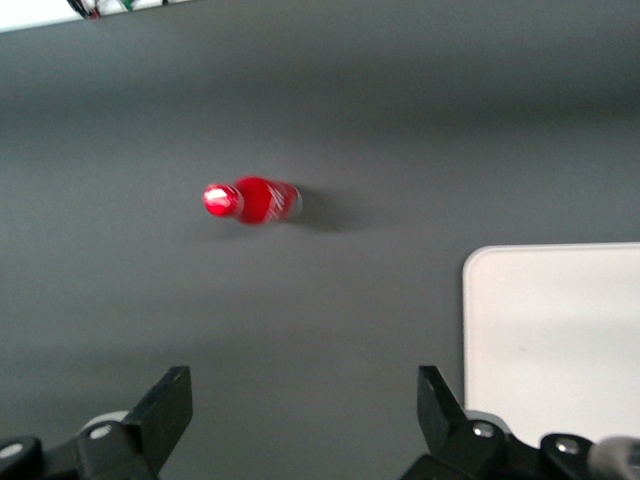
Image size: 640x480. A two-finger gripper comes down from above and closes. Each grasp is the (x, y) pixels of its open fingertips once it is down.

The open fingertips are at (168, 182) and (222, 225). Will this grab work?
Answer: No

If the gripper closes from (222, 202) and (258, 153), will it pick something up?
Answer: No

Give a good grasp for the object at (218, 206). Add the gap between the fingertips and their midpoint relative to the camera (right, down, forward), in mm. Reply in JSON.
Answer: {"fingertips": [[218, 167], [260, 228]], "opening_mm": 70, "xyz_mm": [-80, -40, 360]}

